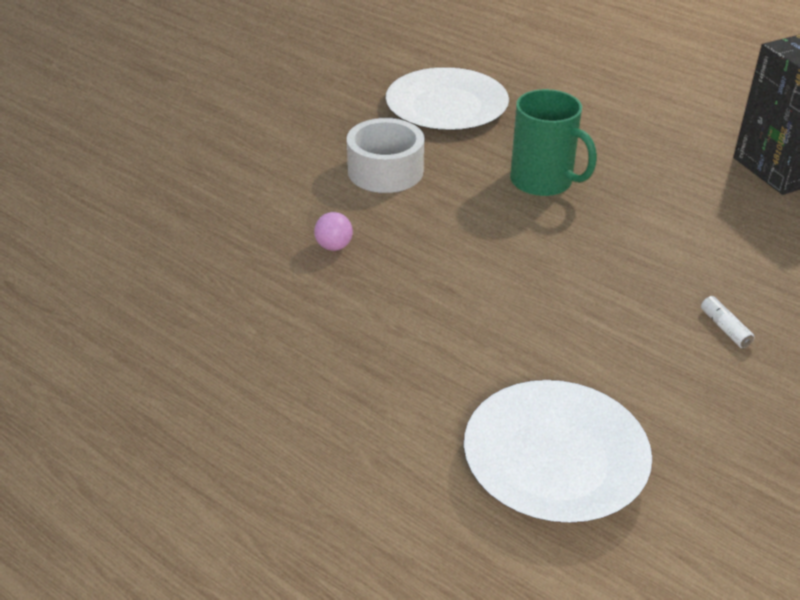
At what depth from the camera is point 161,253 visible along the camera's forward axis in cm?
116.4

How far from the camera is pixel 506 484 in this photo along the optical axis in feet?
2.955

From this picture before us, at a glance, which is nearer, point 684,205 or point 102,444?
point 102,444

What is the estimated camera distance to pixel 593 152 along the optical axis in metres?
1.197

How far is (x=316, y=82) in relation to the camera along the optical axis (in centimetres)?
146.6

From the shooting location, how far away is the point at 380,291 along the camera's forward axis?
1.115 m

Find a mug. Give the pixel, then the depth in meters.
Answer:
(548, 143), 1.205 meters

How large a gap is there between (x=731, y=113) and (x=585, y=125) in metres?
0.206

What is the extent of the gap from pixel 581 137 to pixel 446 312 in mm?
280

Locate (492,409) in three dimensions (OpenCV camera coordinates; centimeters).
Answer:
(8.6, 10.2, 95.9)

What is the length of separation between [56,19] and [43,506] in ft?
3.214

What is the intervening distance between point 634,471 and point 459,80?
0.725 meters

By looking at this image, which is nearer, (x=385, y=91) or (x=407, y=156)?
(x=407, y=156)

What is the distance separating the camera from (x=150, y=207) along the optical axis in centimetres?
123.2

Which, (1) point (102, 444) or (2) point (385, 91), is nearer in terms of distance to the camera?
(1) point (102, 444)

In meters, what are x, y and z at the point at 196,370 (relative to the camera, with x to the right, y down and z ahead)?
(-0.202, 0.070, 1.021)

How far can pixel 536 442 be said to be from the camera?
0.946 meters

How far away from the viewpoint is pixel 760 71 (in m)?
1.231
